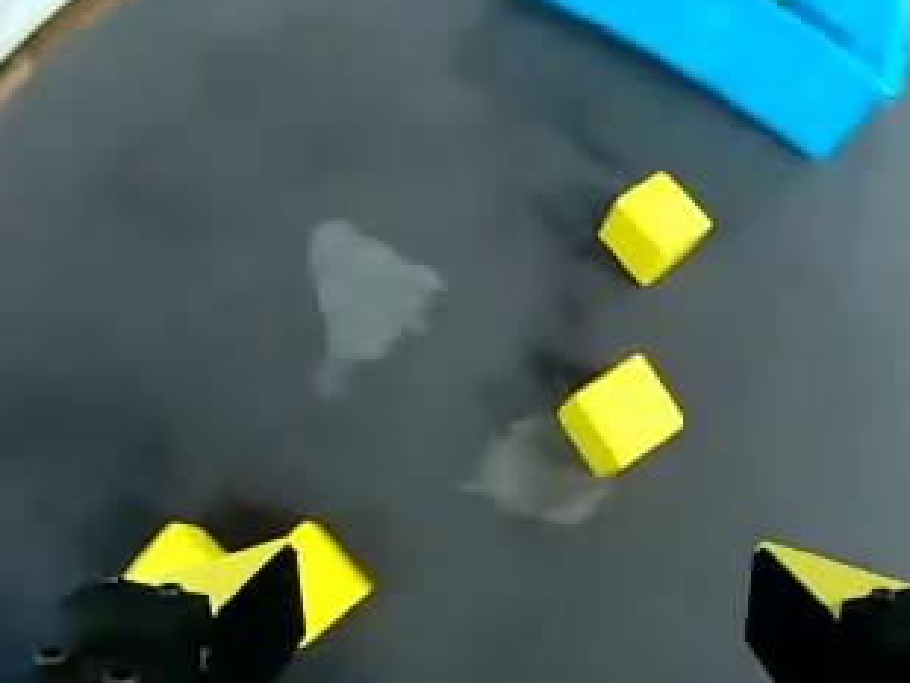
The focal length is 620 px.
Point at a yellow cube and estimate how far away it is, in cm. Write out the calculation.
Position in the image: (622, 413)
Opposite edges: (595, 379), (644, 452)
Size in the image = √((644 − 595)² + (452 − 379)²) = 88 px
True size ≈ 3.2 cm
Depth = focal length × true size ÷ size in the image = 620 × 3.2 ÷ 88 = 22.5 cm
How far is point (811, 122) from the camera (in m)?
0.298
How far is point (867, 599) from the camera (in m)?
0.074
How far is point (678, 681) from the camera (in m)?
0.213
